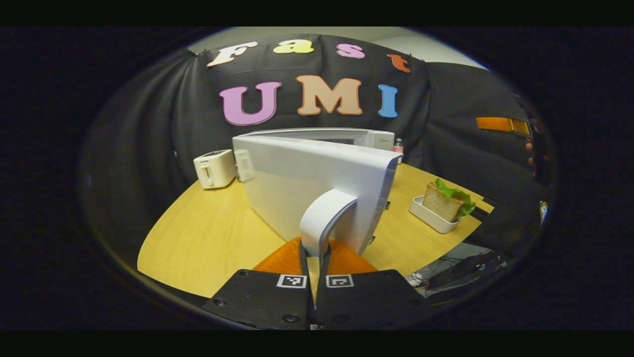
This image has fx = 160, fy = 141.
i need the depth for the desk located at column 208, row 233
Use meters. Return JSON. Answer: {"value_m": 0.280}
i need the depth for the microwave door located at column 307, row 188
Use meters. Return JSON. Answer: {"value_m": 0.149}
i need the depth for the point at column 200, row 145
Use meters. Return JSON. Answer: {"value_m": 0.616}
